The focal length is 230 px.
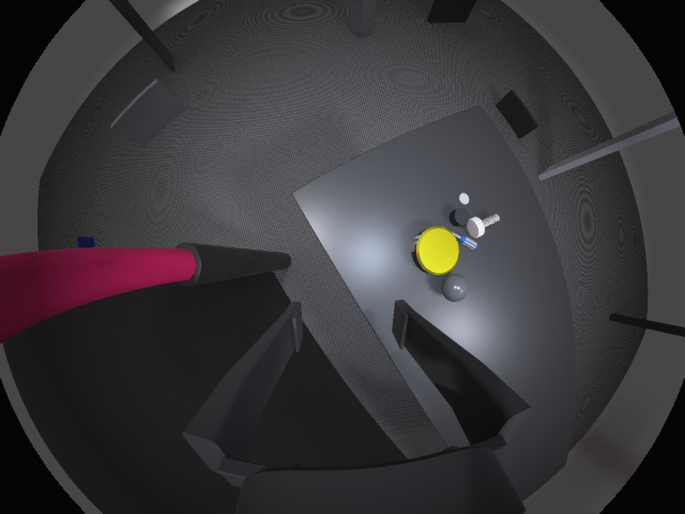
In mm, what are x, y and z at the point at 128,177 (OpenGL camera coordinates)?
(-1789, 668, -1201)

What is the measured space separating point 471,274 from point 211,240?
1.329 m

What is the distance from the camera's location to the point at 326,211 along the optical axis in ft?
1.303

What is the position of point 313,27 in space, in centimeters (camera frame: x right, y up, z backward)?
(-25.5, 199.3, -122.0)

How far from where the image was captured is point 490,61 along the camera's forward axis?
4.038 ft

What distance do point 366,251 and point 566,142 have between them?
8.532 ft

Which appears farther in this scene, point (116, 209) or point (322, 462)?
point (116, 209)

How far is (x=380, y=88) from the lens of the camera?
121.8 cm

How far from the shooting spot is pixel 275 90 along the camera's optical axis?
1213 millimetres

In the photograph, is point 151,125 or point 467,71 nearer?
point 151,125

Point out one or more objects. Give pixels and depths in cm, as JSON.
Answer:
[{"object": "coin", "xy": [463, 198], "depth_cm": 39.7}, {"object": "screwdriver", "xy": [465, 240], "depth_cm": 38.4}, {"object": "ball", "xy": [455, 287], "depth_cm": 34.9}, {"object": "can", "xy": [435, 251], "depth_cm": 36.3}]

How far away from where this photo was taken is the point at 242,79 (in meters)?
1.213

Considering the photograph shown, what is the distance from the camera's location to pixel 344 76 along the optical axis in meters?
1.217

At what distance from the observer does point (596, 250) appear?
1.227m

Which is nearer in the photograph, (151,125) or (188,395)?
(188,395)

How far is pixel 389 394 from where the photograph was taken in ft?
3.956

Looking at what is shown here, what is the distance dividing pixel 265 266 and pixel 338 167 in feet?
1.696

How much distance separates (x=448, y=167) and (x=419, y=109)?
117.8cm
